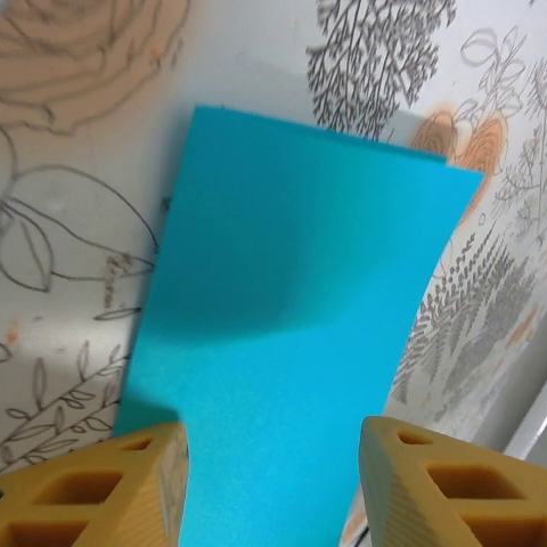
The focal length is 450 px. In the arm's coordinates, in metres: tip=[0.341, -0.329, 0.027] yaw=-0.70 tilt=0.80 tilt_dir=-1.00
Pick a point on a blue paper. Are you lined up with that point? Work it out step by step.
Blue paper: at (305, 238)
Where the gripper would land if it went straight down: (233, 405)
Error right in the image: about 0.021 m
Error up in the image: about 0.036 m
Image right, in the arm's axes = (cos(yaw), sin(yaw)) = (cos(-0.70), sin(-0.70)) = (0.765, -0.644)
Image up, in the arm's axes = (-sin(yaw), cos(yaw)) = (0.644, 0.765)
Move = error right * image right + error up * image up = 0.021 * (0.765, -0.644) + 0.036 * (0.644, 0.765) = (0.039, 0.014) m
New position = tip + move = (0.341, -0.329) + (0.039, 0.014) = (0.380, -0.315) m
Distance to move = sqrt(0.039^2 + 0.014^2) = 0.041 m
Lined up (within 0.02 m)? 0.041 >= 0.02, so no
